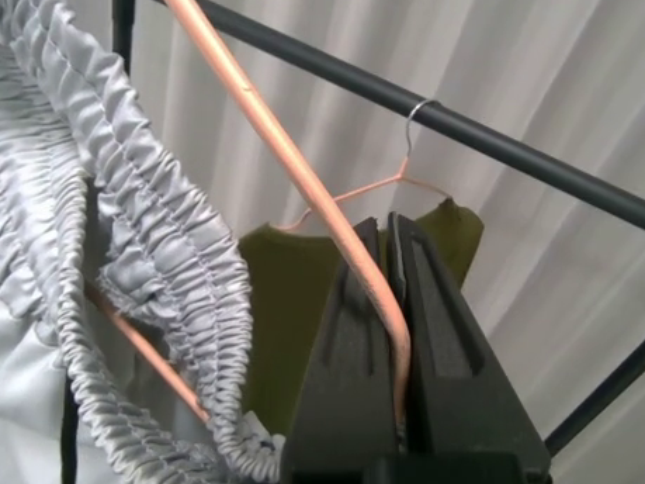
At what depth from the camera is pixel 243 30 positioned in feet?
1.571

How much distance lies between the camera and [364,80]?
1.533 ft

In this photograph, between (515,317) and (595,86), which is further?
(515,317)

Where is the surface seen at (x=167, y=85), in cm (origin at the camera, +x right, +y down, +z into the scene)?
(-41.3, -42.0, 123.0)

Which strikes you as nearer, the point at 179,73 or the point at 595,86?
the point at 595,86

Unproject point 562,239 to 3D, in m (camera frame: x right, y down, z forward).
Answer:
(0.577, -0.005, 1.053)

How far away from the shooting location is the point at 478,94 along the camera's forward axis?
0.975 m

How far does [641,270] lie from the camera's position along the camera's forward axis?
1.025 metres

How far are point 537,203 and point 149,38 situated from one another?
1068mm

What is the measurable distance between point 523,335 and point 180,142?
43.40 inches

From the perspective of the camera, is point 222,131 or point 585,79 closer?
point 585,79

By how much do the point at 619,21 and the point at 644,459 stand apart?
1.190m

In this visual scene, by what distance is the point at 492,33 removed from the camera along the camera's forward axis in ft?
2.997

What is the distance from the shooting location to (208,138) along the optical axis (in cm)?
132.3

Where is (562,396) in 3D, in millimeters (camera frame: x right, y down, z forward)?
(694, 445, 1260)

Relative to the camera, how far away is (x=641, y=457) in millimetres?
1244

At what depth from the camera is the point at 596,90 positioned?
89.7 centimetres

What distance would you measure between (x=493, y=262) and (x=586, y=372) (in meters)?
0.432

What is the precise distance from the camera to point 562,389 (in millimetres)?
1249

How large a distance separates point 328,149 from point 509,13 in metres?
0.503

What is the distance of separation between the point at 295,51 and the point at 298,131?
696 millimetres
